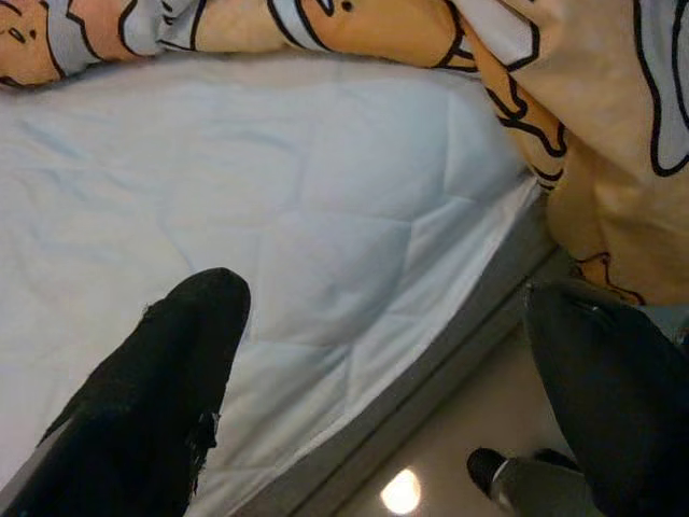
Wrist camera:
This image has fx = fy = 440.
**Question:** Not the pixel distance, the real one: how far is the spot at pixel (113, 191) from the spot at pixel (621, 81), in cm? A rough figure will do. Number only.
**Answer:** 41

**Question:** Not the pixel distance, the real one: how far is the spot at pixel (615, 349) from the spot at pixel (76, 65), in cm? A rough figure will do. Number only.
**Answer:** 55

**Question:** Not the pixel distance, the real one: how far is the spot at pixel (408, 271) from the spot at pixel (314, 337), in cm? A rough figure will do. Number only.
**Answer:** 9

**Question:** How far does the spot at pixel (615, 349) lie from the point of view of this shot, in cm? A rough figure will do. Number only.
**Answer:** 7

